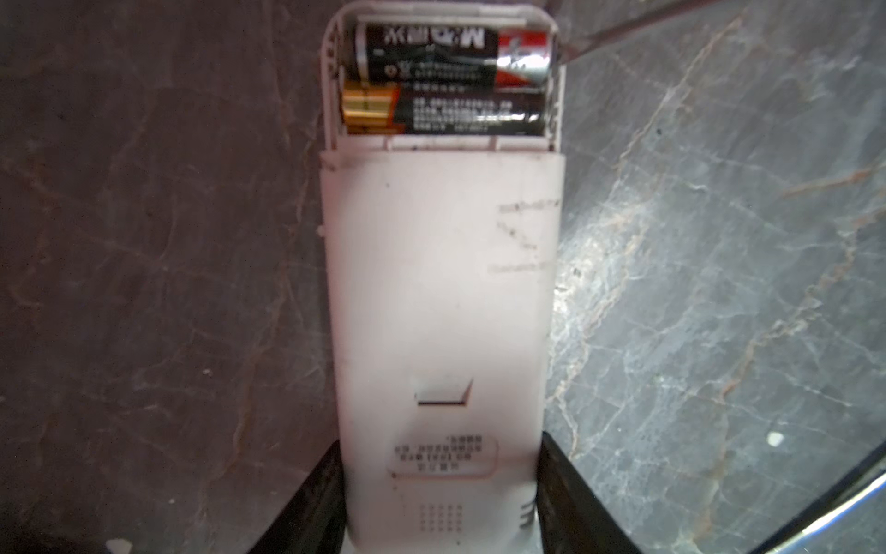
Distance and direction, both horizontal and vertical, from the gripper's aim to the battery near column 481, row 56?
Move 10 mm to the right and 97 mm up.
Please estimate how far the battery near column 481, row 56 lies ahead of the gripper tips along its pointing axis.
16 mm ahead.
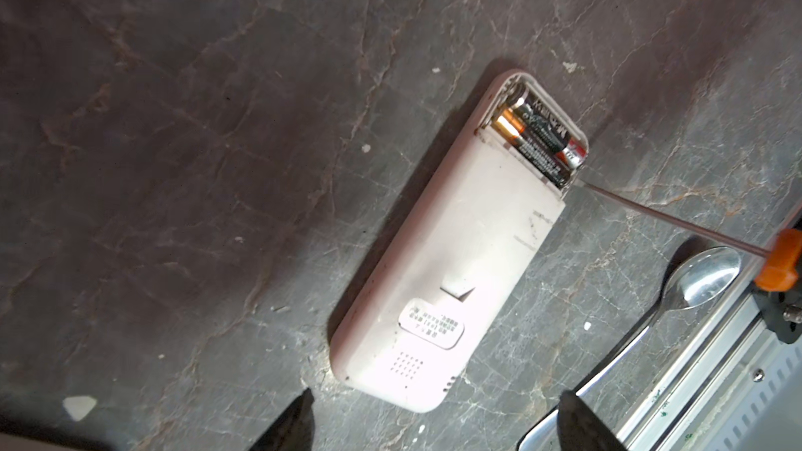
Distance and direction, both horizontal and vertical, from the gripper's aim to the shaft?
Move 104 mm to the right and 17 mm up.
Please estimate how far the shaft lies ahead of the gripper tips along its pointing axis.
90 mm ahead.
